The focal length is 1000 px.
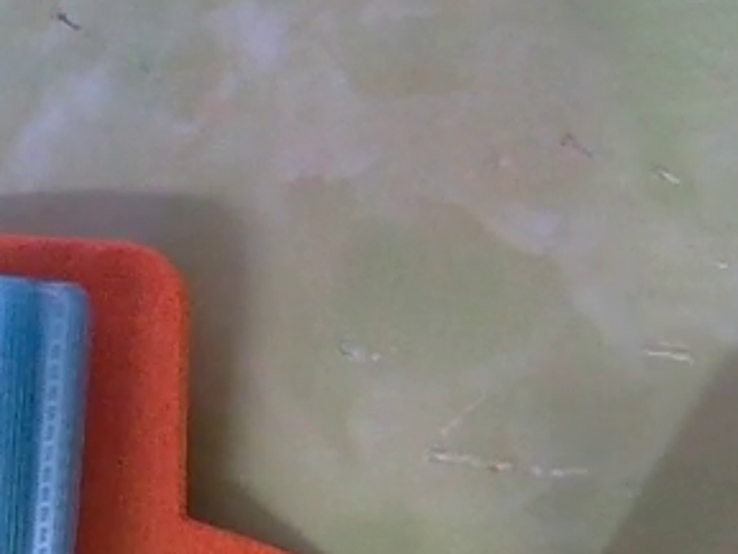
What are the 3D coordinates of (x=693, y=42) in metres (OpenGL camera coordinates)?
(0.030, 0.022, -0.089)

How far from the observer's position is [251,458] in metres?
0.117

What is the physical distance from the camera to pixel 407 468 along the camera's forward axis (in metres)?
0.105

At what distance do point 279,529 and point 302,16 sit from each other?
5.9cm

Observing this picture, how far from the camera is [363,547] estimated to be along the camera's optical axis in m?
0.108

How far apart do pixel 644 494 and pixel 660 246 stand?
0.076 feet

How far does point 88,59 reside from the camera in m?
0.137

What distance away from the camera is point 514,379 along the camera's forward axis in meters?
0.098

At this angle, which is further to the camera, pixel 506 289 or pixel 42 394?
pixel 42 394

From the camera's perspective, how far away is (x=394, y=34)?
109 millimetres

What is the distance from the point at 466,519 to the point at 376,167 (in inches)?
1.52

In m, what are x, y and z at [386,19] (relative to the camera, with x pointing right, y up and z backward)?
(0.002, 0.028, -0.109)

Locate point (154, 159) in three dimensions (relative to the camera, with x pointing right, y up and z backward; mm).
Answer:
(-26, 15, -129)

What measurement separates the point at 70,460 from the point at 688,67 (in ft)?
0.272

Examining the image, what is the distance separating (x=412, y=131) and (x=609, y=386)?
3.5cm

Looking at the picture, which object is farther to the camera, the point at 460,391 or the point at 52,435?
the point at 52,435

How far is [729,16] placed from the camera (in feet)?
0.286

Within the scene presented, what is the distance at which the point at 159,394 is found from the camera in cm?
12.1

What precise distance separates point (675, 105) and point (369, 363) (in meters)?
0.042

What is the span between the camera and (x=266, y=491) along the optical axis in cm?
11.6

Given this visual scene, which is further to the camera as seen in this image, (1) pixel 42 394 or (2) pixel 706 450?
(1) pixel 42 394
